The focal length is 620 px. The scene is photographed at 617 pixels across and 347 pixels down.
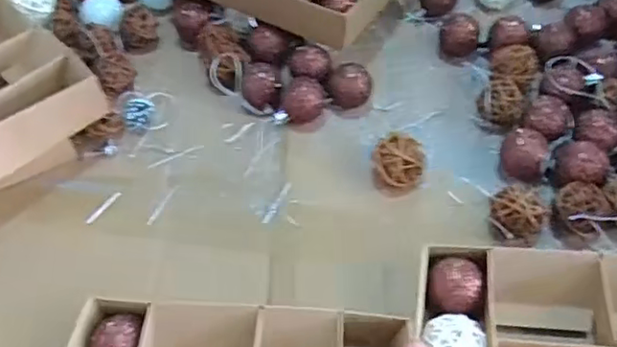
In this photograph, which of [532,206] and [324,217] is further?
[324,217]

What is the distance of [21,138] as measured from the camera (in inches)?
17.97

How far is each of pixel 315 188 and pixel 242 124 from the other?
0.092 m

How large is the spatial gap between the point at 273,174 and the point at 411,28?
0.701 feet

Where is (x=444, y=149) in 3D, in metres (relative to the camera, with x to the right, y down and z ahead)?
(0.112, -0.020, 0.510)

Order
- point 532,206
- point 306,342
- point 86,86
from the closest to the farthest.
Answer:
point 306,342, point 532,206, point 86,86

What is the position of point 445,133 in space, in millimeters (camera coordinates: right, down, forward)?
(115, -33, 520)

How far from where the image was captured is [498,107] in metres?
0.497

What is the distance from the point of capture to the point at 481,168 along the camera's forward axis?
0.497m

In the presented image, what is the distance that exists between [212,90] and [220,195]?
0.359 feet

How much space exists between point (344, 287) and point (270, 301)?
2.08 inches

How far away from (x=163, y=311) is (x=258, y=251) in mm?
91

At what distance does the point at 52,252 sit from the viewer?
18.52 inches

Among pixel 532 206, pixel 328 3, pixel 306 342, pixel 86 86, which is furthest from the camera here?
pixel 328 3

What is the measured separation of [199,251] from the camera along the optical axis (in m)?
0.463

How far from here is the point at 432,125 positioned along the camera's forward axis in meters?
0.525

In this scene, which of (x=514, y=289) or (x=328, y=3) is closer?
(x=514, y=289)

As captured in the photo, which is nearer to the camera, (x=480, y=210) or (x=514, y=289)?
(x=514, y=289)

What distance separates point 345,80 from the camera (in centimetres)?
51.6

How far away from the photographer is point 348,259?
450mm

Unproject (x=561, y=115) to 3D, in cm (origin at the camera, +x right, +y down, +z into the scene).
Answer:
(20.2, -4.6, 49.3)

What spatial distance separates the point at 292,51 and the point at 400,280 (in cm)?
23.7

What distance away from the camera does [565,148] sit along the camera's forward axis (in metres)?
0.465
